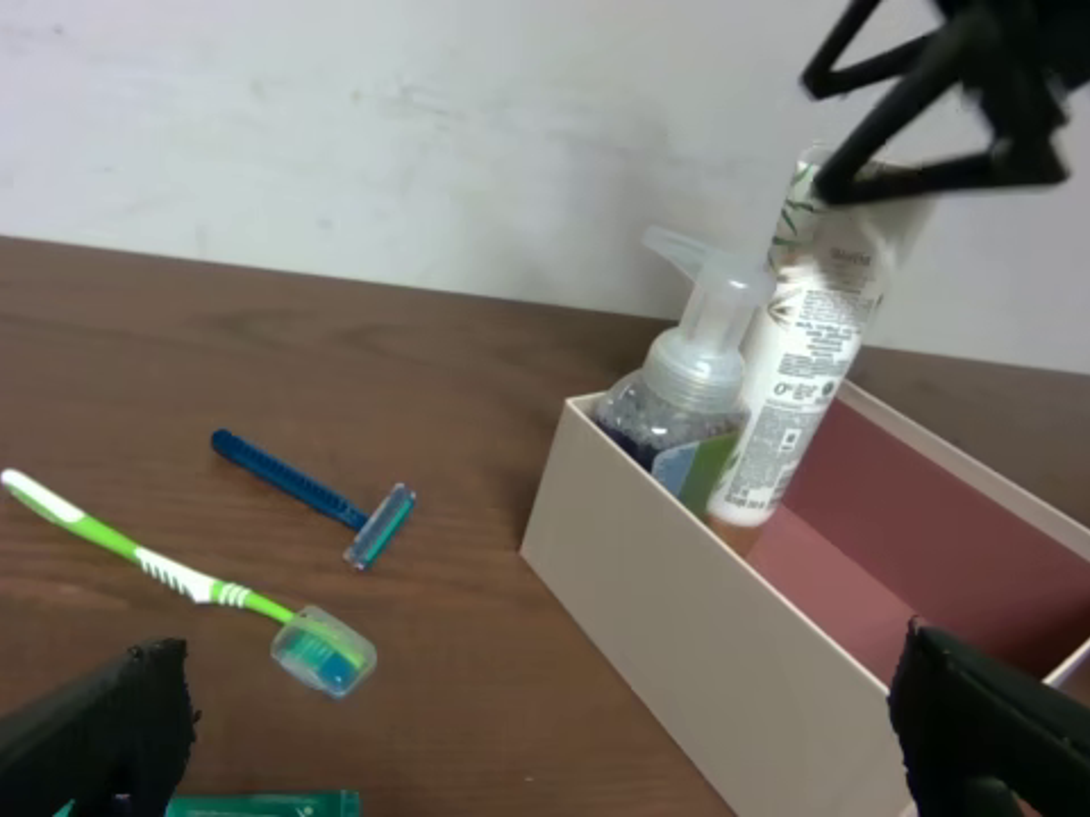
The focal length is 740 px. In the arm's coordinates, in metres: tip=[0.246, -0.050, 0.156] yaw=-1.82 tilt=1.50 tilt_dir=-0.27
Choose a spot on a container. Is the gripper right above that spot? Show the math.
Container: pixel (705, 591)
Spot straight below the gripper: below the image
Gap right in the image ~ 0.095 m
Gap up in the image ~ 0.139 m
Image right, in the arm's axes = (cos(yaw), sin(yaw)) = (cos(-1.82), sin(-1.82)) = (-0.247, -0.969)
Image up, in the arm's axes = (-sin(yaw), cos(yaw)) = (0.969, -0.247)
Move = gap right * image right + gap up * image up = 0.095 * (-0.247, -0.969) + 0.139 * (0.969, -0.247) = (0.111, -0.126) m
Target = tip + move = (0.246, -0.050) + (0.111, -0.126) = (0.357, -0.176) m
Length of the move = sqrt(0.111**2 + (-0.126)**2) = 0.168 m
Lined up (within 0.02 m)? 0.168 >= 0.02, so no
